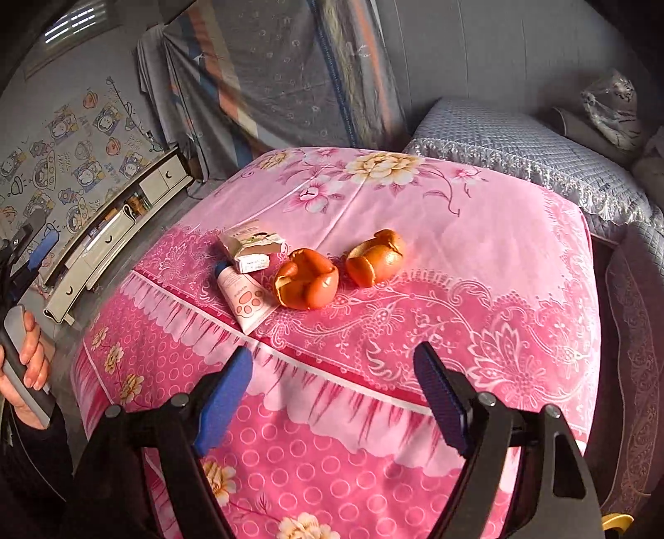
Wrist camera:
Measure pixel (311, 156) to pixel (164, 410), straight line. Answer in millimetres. Approximately 518 mm.
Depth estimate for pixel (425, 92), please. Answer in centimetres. 125.5 cm or so.
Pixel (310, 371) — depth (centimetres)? Somewhere near 21.2 cm.
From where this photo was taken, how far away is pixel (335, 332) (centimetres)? That's 23.2 cm.
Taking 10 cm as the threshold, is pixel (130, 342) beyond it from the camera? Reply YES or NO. YES
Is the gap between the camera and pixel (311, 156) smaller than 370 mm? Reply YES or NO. NO
